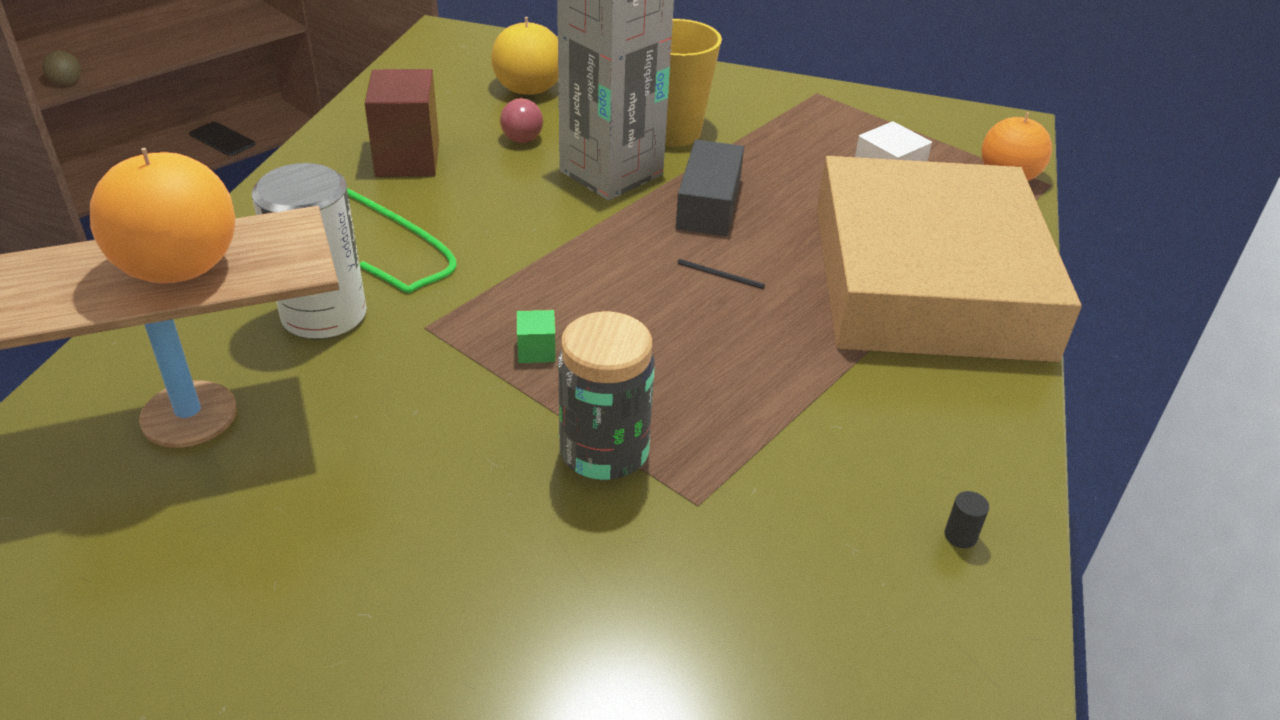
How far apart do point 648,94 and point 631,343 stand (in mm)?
364

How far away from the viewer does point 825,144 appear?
108.9 cm

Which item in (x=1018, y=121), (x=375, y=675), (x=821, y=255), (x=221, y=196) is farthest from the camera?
(x=1018, y=121)

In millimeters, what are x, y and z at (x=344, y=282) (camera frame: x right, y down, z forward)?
(-222, -58, 803)

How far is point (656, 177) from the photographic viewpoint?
102.7 centimetres

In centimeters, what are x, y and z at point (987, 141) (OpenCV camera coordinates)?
(33.4, -21.0, 102.7)

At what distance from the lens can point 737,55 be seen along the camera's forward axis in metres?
2.915

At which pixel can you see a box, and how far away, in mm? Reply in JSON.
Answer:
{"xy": [941, 261], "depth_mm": 839}

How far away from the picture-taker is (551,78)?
44.13 inches

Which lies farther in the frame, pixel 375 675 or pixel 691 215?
pixel 691 215

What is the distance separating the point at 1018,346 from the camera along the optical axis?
2.726 feet

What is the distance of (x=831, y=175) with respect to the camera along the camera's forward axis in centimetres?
93.2

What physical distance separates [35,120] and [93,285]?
1.225 metres

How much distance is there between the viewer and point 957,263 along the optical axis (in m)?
0.837

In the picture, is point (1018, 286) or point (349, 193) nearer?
point (1018, 286)

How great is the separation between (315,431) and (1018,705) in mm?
489

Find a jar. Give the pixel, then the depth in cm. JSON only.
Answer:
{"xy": [605, 395], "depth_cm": 66.8}

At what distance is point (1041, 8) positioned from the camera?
10.655ft

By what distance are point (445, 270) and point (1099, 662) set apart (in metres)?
1.053
